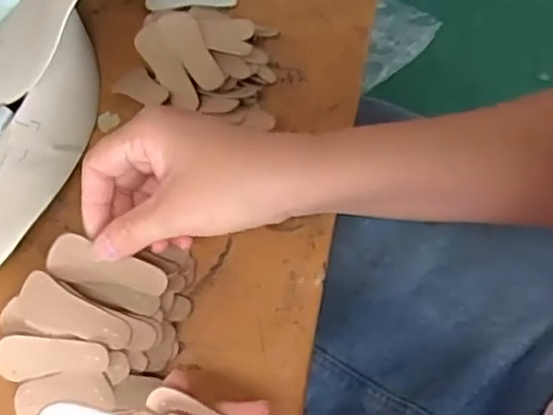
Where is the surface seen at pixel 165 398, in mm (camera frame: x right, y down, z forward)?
(-46, 78, 264)

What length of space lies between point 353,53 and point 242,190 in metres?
0.172

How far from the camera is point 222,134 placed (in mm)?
289

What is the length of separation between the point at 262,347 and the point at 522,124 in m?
0.174

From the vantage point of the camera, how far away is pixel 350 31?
0.417 metres

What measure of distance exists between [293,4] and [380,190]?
181mm

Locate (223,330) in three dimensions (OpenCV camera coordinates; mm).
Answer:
(-29, 64, 336)

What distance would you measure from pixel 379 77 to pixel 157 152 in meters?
0.989

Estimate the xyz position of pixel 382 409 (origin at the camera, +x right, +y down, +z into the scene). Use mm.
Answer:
(68, 131, 437)

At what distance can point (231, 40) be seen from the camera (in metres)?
0.369

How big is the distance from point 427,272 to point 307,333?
0.166m

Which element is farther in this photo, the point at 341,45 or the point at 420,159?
the point at 341,45

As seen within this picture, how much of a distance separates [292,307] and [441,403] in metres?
0.136

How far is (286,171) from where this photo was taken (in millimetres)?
286

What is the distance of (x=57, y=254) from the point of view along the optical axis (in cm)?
31.2

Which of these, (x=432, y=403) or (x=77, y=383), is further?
(x=432, y=403)

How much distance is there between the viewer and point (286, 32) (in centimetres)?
41.0

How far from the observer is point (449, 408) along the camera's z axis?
1.369 ft

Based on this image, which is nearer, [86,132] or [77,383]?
[77,383]

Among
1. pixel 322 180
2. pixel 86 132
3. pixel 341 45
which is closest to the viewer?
pixel 322 180

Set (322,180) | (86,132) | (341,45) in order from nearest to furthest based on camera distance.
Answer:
(322,180), (86,132), (341,45)

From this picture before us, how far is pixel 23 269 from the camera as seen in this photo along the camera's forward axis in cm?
34.2

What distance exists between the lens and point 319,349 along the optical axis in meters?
0.469
